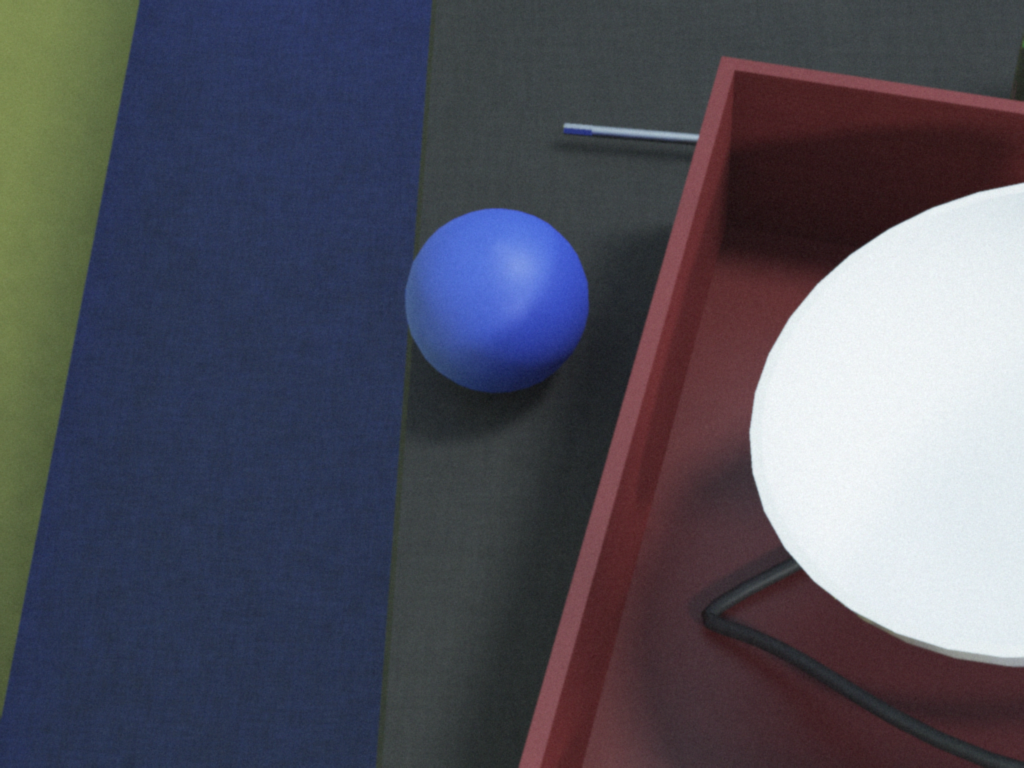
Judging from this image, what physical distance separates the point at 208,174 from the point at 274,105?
0.294ft

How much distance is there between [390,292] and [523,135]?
89.6 centimetres

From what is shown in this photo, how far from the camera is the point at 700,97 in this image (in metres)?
0.739

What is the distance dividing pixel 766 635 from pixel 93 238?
1.161 meters

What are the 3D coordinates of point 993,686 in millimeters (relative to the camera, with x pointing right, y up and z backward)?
(135, -85, -593)

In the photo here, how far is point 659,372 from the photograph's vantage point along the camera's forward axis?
0.595m

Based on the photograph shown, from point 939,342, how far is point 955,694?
0.325ft

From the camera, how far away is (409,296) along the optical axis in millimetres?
642

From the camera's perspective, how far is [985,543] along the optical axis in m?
0.559

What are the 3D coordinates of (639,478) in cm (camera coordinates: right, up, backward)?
(3.6, -2.7, -59.3)

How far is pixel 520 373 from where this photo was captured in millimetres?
636

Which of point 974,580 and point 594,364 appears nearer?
point 974,580

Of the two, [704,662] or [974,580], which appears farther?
[704,662]

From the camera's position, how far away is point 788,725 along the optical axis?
1.931ft

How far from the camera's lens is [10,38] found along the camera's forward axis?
4.739 ft

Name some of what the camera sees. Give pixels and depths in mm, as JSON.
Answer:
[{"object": "ball", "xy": [496, 300], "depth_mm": 623}]

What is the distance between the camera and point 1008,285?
0.593m
